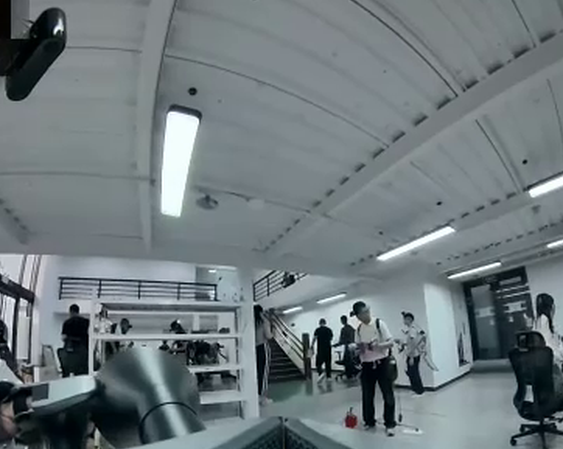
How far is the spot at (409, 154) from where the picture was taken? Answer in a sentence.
The camera depth at the spot at (409, 154) is 2.02 m.
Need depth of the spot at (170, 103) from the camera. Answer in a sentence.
In camera coordinates, the spot at (170, 103) has a depth of 1.71 m.
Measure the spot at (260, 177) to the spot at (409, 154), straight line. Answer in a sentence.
The vector from the spot at (260, 177) to the spot at (409, 154) has a length of 1.45 m.
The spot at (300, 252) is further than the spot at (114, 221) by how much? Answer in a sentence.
From the viewpoint, the spot at (300, 252) is farther than the spot at (114, 221) by approximately 1.50 m.
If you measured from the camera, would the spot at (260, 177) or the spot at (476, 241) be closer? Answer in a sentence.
Between the spot at (476, 241) and the spot at (260, 177), the nearer to the camera turns out to be the spot at (260, 177).
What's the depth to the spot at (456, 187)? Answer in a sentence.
The distance from the camera to the spot at (456, 187) is 2.68 m.
